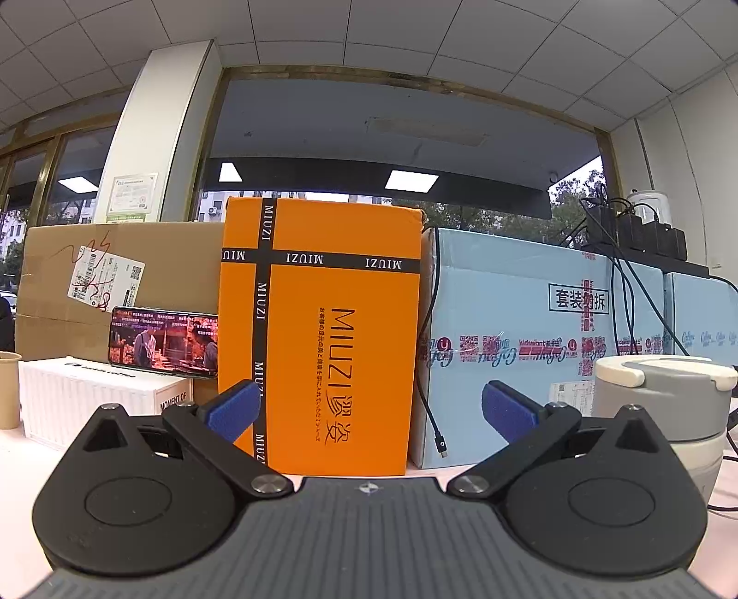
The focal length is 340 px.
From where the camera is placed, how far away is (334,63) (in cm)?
198.8

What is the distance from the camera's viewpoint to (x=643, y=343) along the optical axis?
0.428 m

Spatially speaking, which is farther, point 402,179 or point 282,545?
point 402,179

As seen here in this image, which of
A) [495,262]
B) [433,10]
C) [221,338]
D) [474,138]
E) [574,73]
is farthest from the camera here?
[474,138]

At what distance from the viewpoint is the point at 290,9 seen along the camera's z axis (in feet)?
4.667

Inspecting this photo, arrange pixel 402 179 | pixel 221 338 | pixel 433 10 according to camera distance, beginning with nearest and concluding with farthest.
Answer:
pixel 221 338, pixel 433 10, pixel 402 179

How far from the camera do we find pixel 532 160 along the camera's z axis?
124.02 inches

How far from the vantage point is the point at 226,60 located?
1.840 meters

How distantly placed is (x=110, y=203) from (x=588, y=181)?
4.005 metres

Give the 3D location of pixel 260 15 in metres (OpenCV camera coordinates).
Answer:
(-0.647, -1.695, 1.439)

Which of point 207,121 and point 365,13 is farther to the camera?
point 207,121

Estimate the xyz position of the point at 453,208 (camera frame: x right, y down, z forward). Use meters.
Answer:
(0.952, -1.061, 3.765)

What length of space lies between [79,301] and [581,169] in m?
4.011

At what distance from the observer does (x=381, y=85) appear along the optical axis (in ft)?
7.475

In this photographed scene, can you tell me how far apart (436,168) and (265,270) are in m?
3.782

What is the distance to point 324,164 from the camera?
3.580 m

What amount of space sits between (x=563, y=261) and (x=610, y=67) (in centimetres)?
233.3

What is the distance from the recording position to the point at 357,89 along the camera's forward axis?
2.325 meters

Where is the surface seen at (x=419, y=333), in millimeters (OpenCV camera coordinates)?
(54, 35, 372)

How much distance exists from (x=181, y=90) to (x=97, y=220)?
904mm

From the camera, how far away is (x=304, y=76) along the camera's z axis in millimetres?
2069

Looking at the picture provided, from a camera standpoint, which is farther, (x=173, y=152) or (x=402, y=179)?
(x=402, y=179)

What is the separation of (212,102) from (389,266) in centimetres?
233.2
